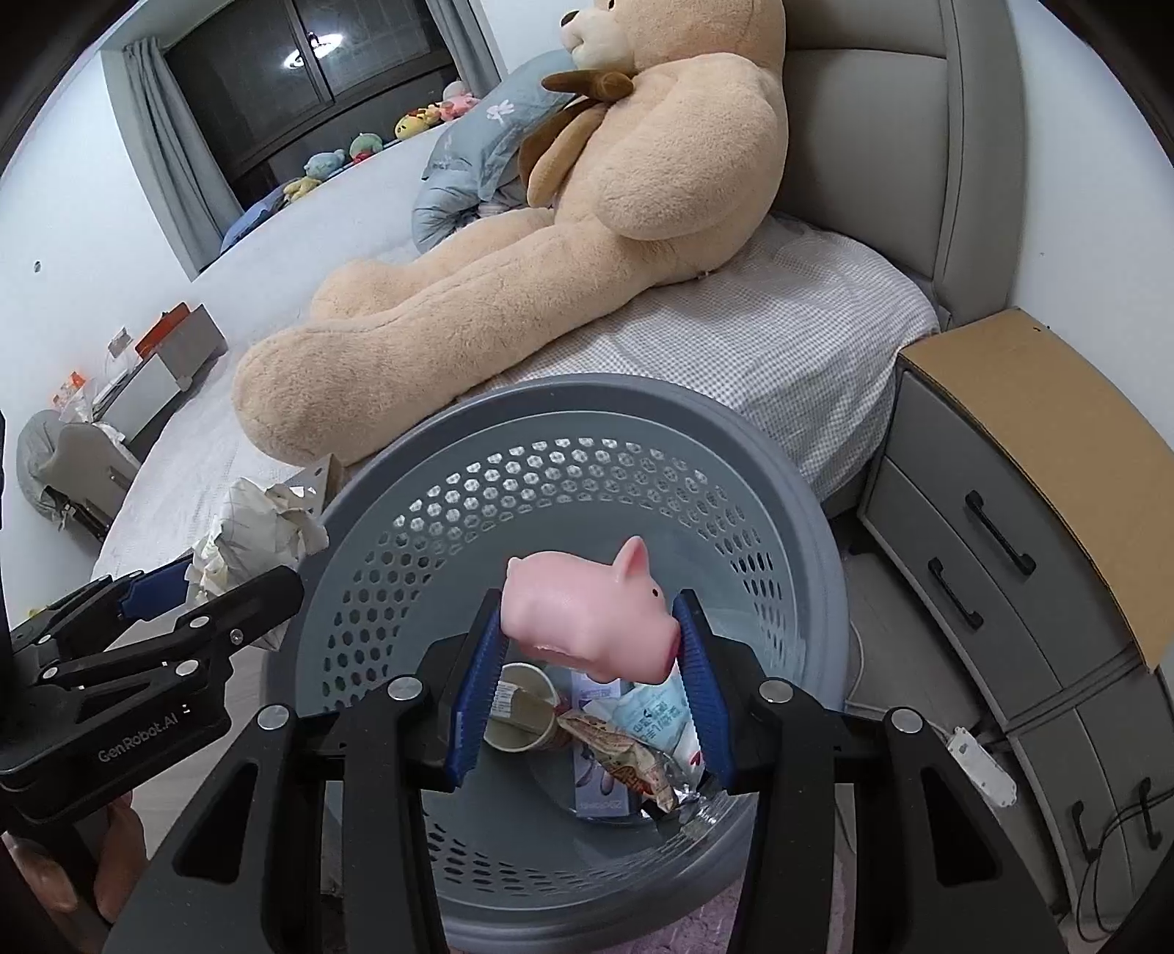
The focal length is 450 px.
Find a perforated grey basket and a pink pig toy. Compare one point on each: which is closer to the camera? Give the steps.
Perforated grey basket: pixel (585, 461), depth: about 26.8 cm
Pink pig toy: pixel (601, 621), depth: about 10.0 cm
Comparison: 10.0 < 26.8
Closer to the camera: pink pig toy
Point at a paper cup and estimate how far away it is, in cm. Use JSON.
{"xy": [511, 740], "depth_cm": 29.6}
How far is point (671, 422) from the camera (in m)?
0.208
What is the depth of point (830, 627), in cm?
11.8
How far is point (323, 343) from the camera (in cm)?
38.6
